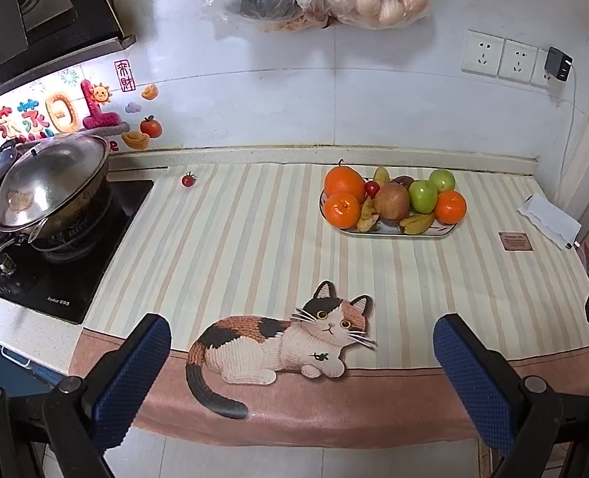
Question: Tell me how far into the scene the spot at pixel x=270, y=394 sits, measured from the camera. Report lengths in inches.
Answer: 16.0

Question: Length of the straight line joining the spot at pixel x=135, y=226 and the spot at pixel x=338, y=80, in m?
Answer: 0.530

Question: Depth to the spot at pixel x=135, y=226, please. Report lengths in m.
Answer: 0.642

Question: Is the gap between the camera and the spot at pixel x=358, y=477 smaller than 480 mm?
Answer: Nope

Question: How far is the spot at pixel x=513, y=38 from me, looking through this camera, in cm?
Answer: 44.7

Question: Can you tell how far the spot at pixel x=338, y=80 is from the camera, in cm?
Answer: 59.5

